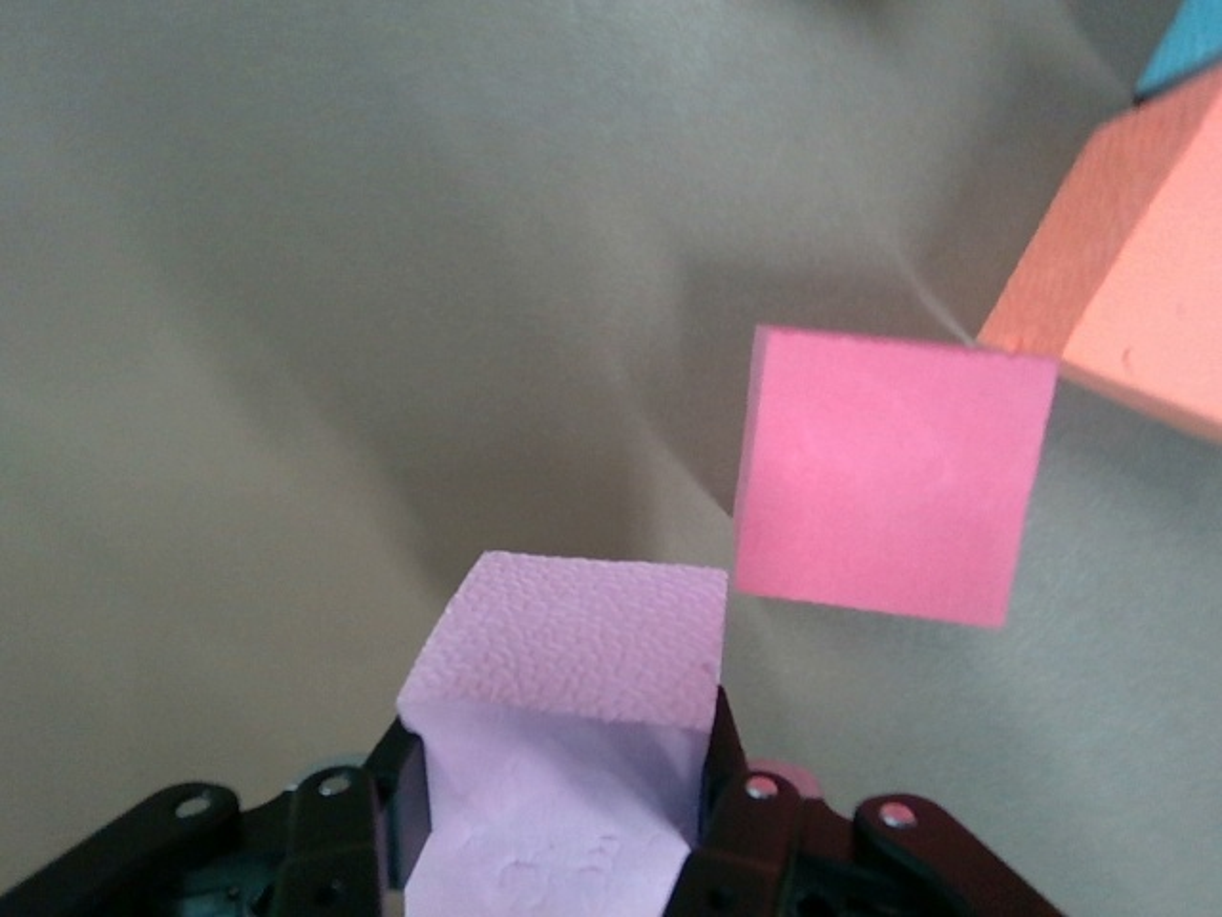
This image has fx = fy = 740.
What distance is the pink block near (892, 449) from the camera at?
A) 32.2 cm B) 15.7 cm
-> B) 15.7 cm
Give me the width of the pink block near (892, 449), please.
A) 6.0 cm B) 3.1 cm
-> A) 6.0 cm
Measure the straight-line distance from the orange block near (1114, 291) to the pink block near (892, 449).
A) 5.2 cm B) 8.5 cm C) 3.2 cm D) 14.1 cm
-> A) 5.2 cm
